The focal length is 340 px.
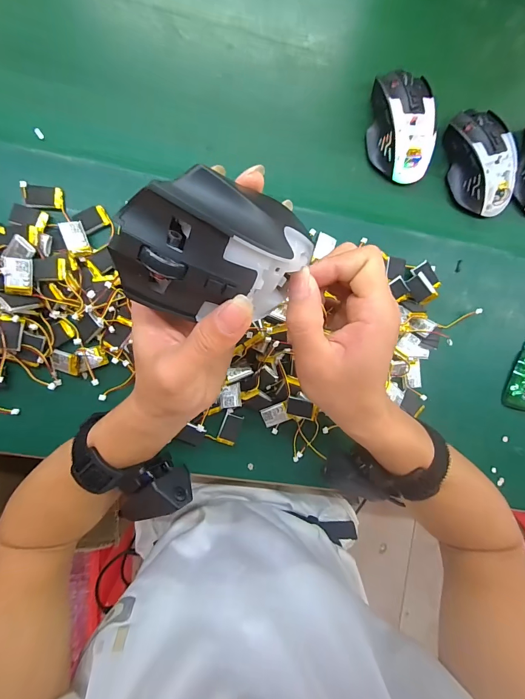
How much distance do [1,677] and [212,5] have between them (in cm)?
60.8

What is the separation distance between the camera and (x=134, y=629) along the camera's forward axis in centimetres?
27.4

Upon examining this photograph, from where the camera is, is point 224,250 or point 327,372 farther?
point 327,372

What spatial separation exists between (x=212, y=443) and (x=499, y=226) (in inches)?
16.36

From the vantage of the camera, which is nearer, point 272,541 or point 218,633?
point 218,633

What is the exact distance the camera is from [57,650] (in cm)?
25.7

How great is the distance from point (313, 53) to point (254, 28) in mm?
69

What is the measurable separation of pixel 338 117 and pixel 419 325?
9.73 inches

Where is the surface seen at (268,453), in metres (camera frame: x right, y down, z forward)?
(0.007, 0.111, 0.365)

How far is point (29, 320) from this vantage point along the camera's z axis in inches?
12.67

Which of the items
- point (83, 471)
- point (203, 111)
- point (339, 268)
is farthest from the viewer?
point (203, 111)

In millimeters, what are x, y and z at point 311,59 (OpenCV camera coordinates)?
(54, -318, 374)

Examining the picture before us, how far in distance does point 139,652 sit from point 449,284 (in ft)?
1.480

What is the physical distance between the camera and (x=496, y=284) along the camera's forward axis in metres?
0.395

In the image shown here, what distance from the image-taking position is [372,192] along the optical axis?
0.398 metres

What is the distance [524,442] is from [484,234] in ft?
0.819

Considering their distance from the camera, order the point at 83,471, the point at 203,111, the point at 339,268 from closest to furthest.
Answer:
the point at 339,268 < the point at 83,471 < the point at 203,111

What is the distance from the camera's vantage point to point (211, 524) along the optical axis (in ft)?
1.330

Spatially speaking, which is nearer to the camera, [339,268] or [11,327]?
[339,268]

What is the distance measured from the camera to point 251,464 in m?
0.364

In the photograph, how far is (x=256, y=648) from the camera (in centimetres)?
27.0

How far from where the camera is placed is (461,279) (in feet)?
1.279

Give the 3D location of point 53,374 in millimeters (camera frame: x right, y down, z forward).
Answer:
(-207, 25, 338)
